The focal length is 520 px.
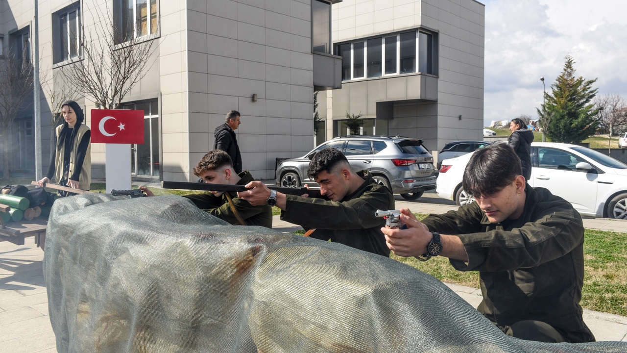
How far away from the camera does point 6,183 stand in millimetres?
18562

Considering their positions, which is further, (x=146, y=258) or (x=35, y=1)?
(x=35, y=1)

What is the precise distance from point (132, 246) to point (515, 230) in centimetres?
154

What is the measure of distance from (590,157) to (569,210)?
8657 millimetres

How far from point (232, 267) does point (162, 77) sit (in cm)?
1609

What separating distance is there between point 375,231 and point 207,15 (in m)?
14.5

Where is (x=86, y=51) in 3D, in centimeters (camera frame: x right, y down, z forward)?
(-776, -426, 1788)

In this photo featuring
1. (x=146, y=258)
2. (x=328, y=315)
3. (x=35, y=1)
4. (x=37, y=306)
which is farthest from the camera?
(x=35, y=1)

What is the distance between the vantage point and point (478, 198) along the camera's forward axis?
230cm

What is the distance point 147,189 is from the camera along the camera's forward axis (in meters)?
3.82

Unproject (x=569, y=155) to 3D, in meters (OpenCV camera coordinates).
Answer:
(4.92, -0.41, 10.04)

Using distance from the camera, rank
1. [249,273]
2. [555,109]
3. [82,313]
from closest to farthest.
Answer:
1. [249,273]
2. [82,313]
3. [555,109]

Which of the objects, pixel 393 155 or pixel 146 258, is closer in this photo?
pixel 146 258

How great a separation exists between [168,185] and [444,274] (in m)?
3.96

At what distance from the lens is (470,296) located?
500 cm

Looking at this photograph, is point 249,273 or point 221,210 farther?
point 221,210

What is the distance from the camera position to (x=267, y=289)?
1.54 metres

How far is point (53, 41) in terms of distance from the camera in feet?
71.2

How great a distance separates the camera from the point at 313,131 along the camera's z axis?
2006cm

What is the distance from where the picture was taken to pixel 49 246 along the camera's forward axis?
9.63 ft

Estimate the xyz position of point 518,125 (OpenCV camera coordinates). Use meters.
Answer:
(3.81, -0.95, 9.76)

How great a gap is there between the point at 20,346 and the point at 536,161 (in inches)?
368

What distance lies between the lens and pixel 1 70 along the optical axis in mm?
23734
